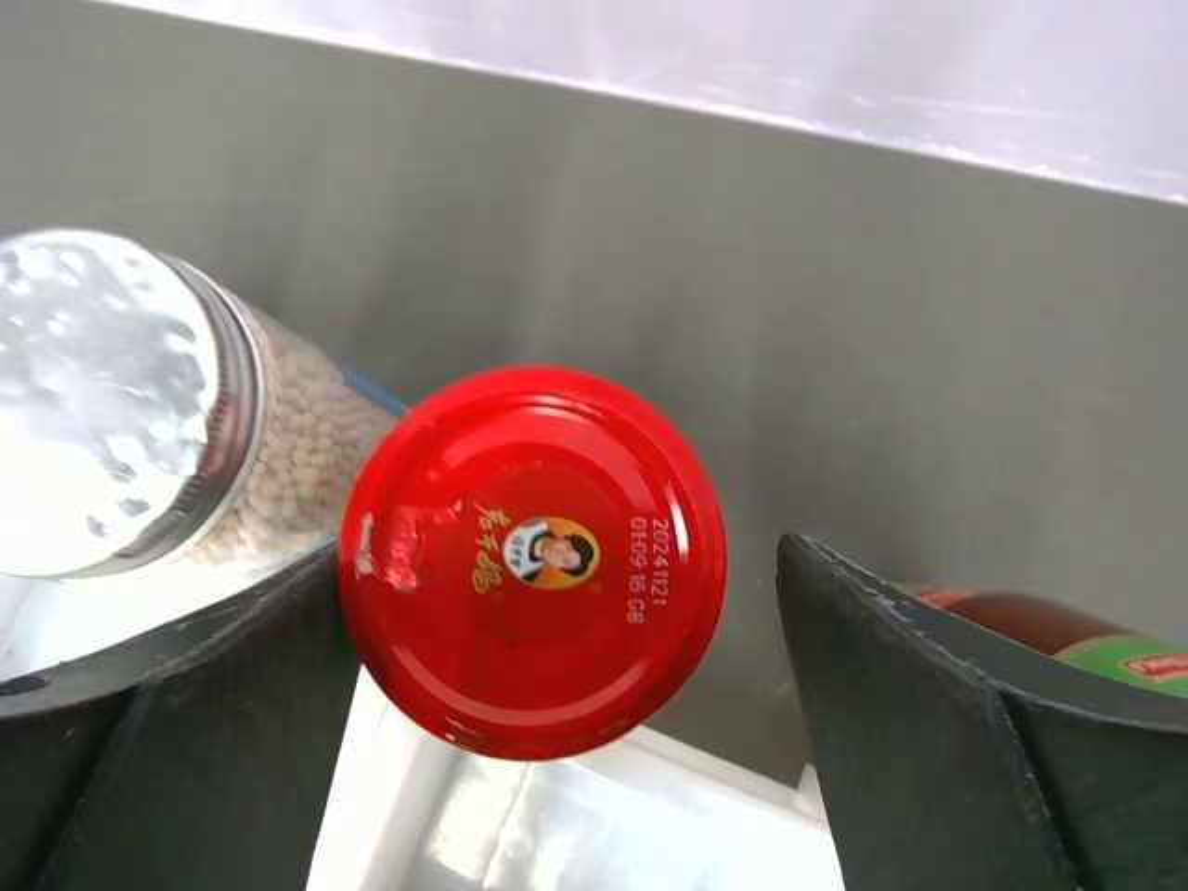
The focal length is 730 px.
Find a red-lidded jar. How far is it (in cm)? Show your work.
Position in the image: (533, 542)
Edge pixels: (532, 368), (532, 758)
Size in pixels = 758 - 368 = 390 px
Real size ~ 6.4 cm
Distance = focal length * real size / size in pixels = 730 * 6.4 / 390 = 12.0 cm
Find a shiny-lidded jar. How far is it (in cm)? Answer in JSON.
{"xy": [179, 431], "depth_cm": 11.2}
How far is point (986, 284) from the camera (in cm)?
25.9
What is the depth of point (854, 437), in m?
0.255
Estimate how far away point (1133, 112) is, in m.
0.227
